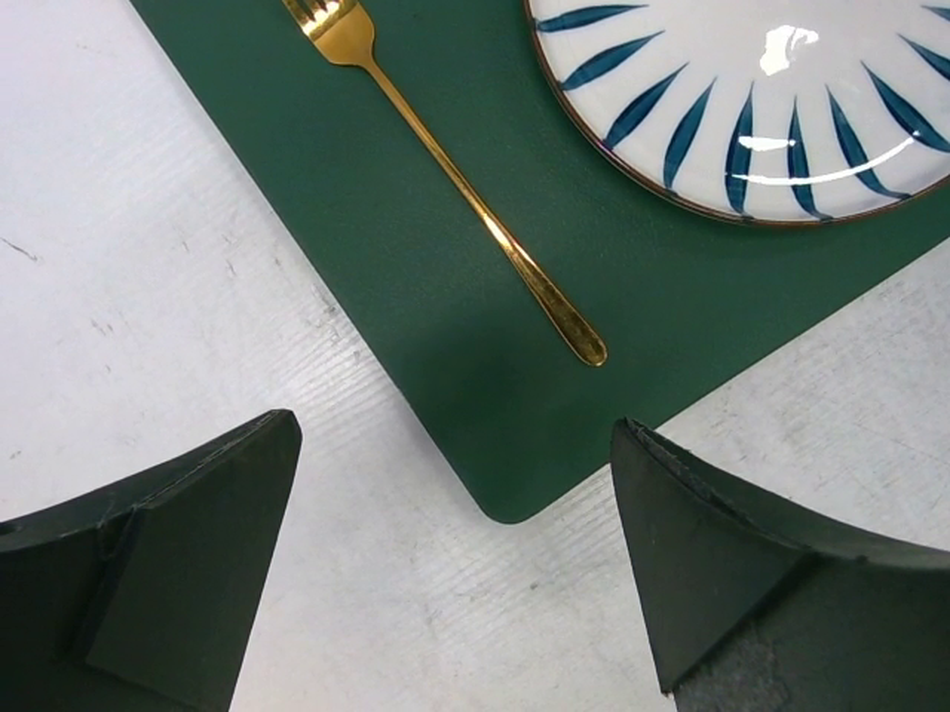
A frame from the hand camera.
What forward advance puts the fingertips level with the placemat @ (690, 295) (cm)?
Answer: ~8.9 centimeters
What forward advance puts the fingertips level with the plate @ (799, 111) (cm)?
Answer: ~13.5 centimeters
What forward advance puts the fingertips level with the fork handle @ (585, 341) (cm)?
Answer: ~7.6 centimeters
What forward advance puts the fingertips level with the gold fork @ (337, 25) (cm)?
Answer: ~16.6 centimeters
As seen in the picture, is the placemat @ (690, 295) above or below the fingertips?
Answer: above
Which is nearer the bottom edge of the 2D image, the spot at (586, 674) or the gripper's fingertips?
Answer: the spot at (586, 674)
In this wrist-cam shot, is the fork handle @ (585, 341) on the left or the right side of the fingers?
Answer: right
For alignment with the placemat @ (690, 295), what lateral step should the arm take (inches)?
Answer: right: 3.6 inches
